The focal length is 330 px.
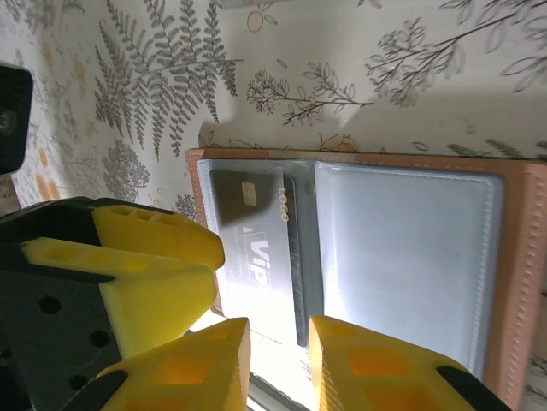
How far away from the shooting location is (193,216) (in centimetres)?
20.9

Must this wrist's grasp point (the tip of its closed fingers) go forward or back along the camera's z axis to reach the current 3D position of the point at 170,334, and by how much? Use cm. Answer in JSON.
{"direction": "forward", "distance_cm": 2.1}

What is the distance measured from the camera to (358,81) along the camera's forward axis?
11.7cm

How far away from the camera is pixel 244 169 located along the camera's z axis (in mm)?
161

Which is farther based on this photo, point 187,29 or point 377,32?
point 187,29

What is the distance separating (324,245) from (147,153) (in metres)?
0.144

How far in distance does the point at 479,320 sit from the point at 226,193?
12.3 centimetres

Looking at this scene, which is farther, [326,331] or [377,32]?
[377,32]

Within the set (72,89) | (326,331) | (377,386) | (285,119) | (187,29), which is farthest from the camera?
(72,89)

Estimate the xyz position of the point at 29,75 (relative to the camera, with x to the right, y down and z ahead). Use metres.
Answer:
(-0.102, -0.054, 0.137)

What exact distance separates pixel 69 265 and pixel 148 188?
13.5cm

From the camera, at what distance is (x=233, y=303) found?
201 mm

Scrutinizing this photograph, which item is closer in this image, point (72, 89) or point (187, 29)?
point (187, 29)

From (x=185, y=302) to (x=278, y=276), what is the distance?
0.056 m

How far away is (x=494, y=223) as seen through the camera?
4.01 inches

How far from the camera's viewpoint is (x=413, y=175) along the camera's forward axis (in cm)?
11.0

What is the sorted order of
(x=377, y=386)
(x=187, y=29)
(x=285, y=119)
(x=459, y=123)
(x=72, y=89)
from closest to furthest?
1. (x=377, y=386)
2. (x=459, y=123)
3. (x=285, y=119)
4. (x=187, y=29)
5. (x=72, y=89)

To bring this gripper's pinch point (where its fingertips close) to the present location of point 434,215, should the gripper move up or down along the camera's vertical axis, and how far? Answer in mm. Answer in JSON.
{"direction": "up", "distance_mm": 32}

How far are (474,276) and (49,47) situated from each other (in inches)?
13.33

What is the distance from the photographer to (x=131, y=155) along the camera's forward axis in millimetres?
237

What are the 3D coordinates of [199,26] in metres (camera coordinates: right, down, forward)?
(-0.036, -0.085, 0.158)

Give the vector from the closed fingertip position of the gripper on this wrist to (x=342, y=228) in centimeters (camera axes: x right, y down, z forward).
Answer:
(2.4, -2.7, 3.6)

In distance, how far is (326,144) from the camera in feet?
0.436

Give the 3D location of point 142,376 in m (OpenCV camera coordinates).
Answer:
(-0.025, 0.032, 0.062)

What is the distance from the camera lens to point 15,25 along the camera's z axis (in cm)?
30.4

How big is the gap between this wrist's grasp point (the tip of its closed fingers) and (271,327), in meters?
0.098

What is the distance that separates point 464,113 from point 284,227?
0.083 meters
